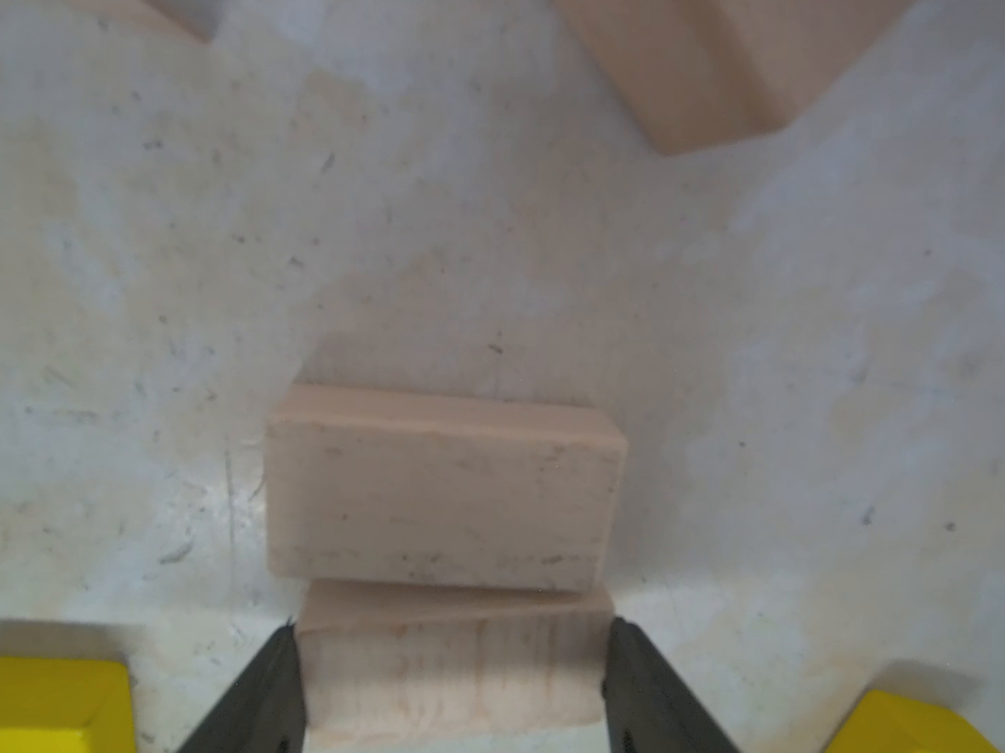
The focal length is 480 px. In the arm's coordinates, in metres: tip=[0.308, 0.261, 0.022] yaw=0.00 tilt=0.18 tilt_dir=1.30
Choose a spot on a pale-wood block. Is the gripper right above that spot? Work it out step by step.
Pale-wood block: pixel (453, 678)
Going straight down, the gripper lands at: (464, 622)
Error right in the image ≈ -0.003 m
Error up in the image ≈ -0.002 m
Image right, in the arm's axes = (cos(yaw), sin(yaw)) = (cos(0.00), sin(0.00)) = (1.000, 0.000)
Image up, in the arm's axes = (-sin(yaw), cos(yaw)) = (0.000, 1.000)
Move = error right · image right + error up · image up = -0.003 · (1.000, 0.000) + (-0.002) · (0.000, 1.000) = (-0.003, -0.002) m
Target = tip + move = (0.308, 0.261) + (-0.003, -0.002) = (0.305, 0.259) m
Length of the move = √((-0.003)² + (-0.002)²) = 0.004 m
Lined up (within 0.02 m)? 0.004 < 0.02, so yes
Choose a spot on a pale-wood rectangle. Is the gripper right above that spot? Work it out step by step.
Pale-wood rectangle: pixel (446, 494)
Going straight down, the gripper lands at: (464, 622)
Error right in the image ≈ -0.004 m
Error up in the image ≈ 0.032 m
Image right, in the arm's axes = (cos(yaw), sin(yaw)) = (cos(0.00), sin(0.00)) = (1.000, 0.000)
Image up, in the arm's axes = (-sin(yaw), cos(yaw)) = (0.000, 1.000)
Move = error right · image right + error up · image up = -0.004 · (1.000, 0.000) + 0.032 · (0.000, 1.000) = (-0.004, 0.032) m
Target = tip + move = (0.308, 0.261) + (-0.004, 0.032) = (0.304, 0.293) m
Length of the move = √((-0.004)² + 0.032²) = 0.032 m
Lined up (within 0.02 m)? 0.032 ≥ 0.02, so no
